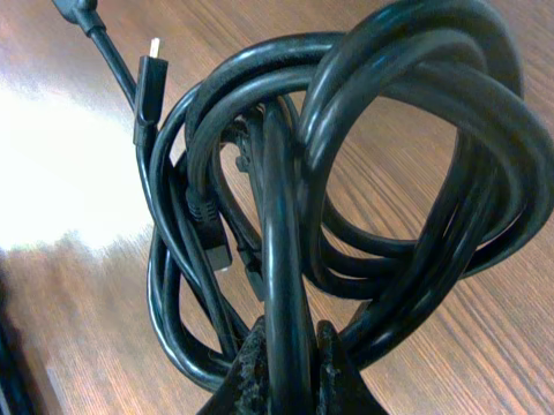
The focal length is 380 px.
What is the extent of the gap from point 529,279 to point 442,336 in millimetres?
71

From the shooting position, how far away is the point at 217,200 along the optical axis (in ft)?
0.427

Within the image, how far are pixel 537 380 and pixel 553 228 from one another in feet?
0.337

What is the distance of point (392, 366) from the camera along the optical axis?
261 millimetres

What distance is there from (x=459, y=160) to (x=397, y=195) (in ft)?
0.670

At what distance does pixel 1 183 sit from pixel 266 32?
0.323m

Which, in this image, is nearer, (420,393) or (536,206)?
(536,206)

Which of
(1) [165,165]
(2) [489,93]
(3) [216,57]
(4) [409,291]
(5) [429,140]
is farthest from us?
(3) [216,57]

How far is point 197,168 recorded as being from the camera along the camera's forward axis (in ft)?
0.379

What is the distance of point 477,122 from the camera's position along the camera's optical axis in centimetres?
7.3

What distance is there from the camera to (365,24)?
0.068 metres

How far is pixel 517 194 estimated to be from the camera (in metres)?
0.084

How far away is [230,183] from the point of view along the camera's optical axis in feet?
1.097

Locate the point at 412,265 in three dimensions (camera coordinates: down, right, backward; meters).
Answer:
(0.016, 0.038, -0.101)

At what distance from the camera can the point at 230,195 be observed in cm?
13.3

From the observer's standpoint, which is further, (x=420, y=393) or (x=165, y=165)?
(x=420, y=393)

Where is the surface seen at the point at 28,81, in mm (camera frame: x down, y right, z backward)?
(-145, -283, -444)
